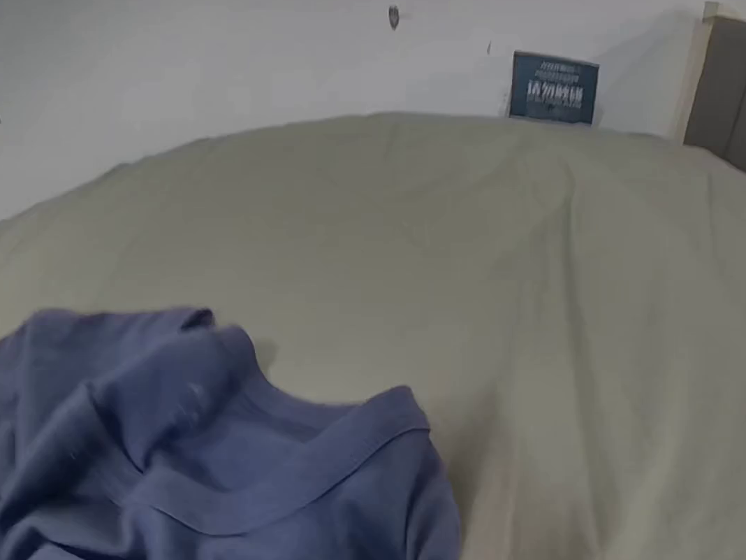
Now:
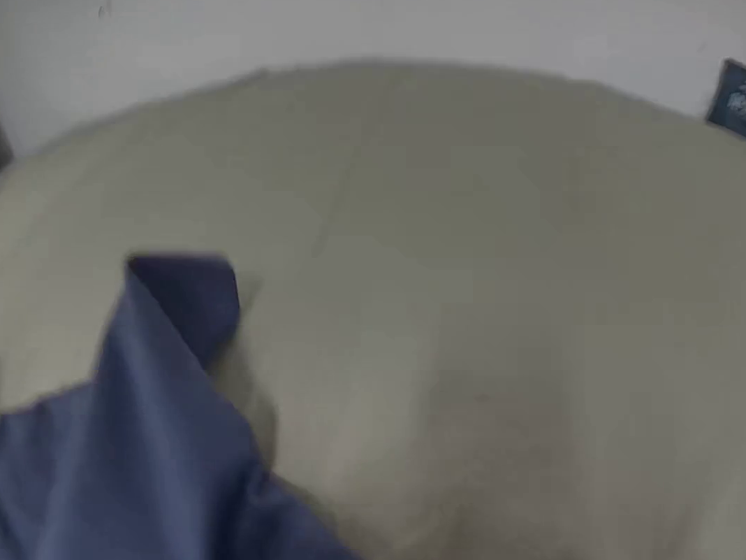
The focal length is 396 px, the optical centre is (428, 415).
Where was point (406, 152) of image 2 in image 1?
[169, 242]
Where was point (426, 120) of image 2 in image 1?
[197, 212]
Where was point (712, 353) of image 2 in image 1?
[295, 321]
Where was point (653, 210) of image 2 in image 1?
[316, 235]
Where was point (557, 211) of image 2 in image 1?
[234, 260]
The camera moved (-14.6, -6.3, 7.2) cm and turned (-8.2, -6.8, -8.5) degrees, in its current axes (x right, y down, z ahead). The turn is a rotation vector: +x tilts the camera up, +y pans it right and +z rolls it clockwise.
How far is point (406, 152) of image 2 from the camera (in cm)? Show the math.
Same point in image 1: (169, 242)
Lens distortion: too large to triangulate
Depth ≈ 19.1 cm
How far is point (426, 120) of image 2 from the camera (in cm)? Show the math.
Same point in image 1: (197, 212)
Lens distortion: too large to triangulate
Depth ≈ 21.8 cm
